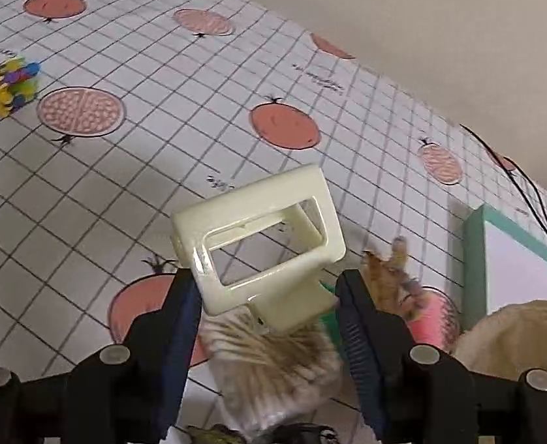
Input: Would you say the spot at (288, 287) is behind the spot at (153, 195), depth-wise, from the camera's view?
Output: No
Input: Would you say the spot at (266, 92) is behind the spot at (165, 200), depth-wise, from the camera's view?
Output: Yes
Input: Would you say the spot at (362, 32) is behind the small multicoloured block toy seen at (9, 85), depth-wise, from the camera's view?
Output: Yes
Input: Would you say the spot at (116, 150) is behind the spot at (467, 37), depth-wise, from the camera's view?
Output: No
